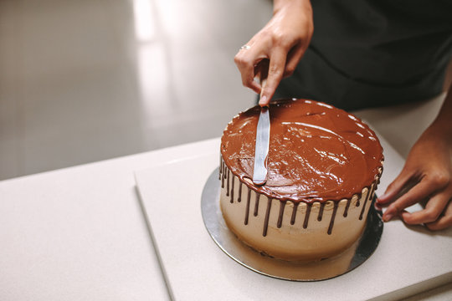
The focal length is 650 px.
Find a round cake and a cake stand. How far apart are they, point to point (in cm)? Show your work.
Round cake: pixel (300, 180), depth ≈ 84.0 cm
Cake stand: pixel (283, 265), depth ≈ 88.3 cm
Gap across the image ≈ 11.9 cm
Depth gap = 88.3 - 84.0 = 4.3 cm
Total distance = sqrt(gap across the image^2 + depth gap^2) = sqrt(11.9^2 + 4.3^2) = 12.7 cm
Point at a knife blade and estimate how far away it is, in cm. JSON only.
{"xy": [262, 147], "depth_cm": 87.3}
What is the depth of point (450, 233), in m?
0.94
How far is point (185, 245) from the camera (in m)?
0.91
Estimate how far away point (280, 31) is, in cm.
97.0
